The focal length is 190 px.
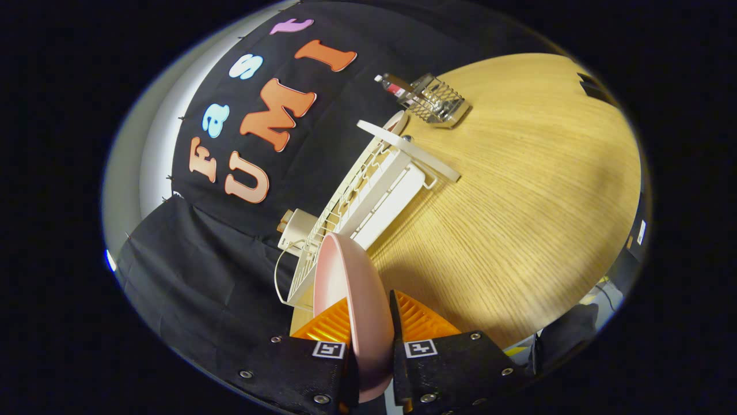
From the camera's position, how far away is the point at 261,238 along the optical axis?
3.241 feet

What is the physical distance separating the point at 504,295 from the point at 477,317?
2.7 cm

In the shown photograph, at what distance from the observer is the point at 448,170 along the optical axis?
0.610ft

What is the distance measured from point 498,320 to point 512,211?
99mm

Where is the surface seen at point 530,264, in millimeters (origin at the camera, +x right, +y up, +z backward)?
(107, -38, -90)

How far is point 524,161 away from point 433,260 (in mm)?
148

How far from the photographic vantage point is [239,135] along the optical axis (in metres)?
0.681

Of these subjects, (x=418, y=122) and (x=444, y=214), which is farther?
(x=418, y=122)

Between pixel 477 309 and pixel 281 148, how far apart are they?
923mm

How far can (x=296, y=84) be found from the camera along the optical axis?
0.581 m

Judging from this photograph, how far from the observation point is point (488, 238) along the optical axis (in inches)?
5.34

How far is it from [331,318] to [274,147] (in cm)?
89.2

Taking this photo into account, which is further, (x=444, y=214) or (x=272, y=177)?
(x=272, y=177)

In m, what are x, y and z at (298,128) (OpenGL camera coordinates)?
(-0.325, 0.440, -0.707)

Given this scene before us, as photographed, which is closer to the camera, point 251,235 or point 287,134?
point 287,134

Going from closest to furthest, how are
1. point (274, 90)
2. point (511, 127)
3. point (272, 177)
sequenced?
point (511, 127)
point (274, 90)
point (272, 177)

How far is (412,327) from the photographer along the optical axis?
0.285 ft

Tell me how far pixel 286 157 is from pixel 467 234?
2.807 ft

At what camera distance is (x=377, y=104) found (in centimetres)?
66.8

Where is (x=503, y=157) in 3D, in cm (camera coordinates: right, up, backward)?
(14.0, 7.1, -15.7)

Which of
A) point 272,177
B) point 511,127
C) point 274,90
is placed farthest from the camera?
point 272,177

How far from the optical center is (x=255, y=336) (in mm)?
674

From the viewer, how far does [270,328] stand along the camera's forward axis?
0.754 meters
